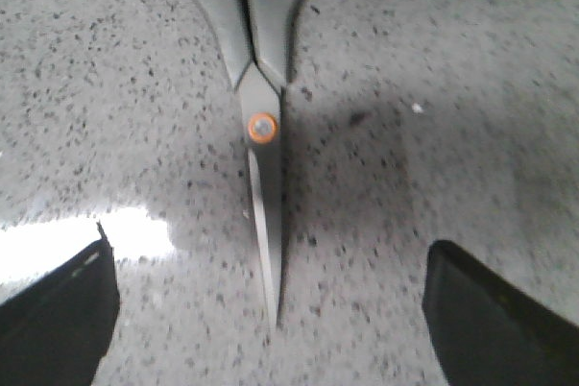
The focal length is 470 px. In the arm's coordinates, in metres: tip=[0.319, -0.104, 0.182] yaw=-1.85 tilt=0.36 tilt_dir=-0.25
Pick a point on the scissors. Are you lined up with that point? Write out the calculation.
Scissors: at (255, 33)
Where the gripper would land: (280, 225)
Offset right in the image ≈ -0.007 m
Offset up in the image ≈ 0.075 m
Image right, in the arm's axes = (cos(yaw), sin(yaw)) = (cos(-1.85), sin(-1.85)) = (-0.276, -0.961)
Image up, in the arm's axes = (-sin(yaw), cos(yaw)) = (0.961, -0.276)
Move = offset right × image right + offset up × image up = -0.007 × (-0.276, -0.961) + 0.075 × (0.961, -0.276) = (0.074, -0.014) m
New position = tip + move = (0.319, -0.104) + (0.074, -0.014) = (0.393, -0.118) m
Distance to move = √(0.074² + (-0.014)²) = 0.075 m
Lined up (within 0.02 m)? 0.075 ≥ 0.02, so no
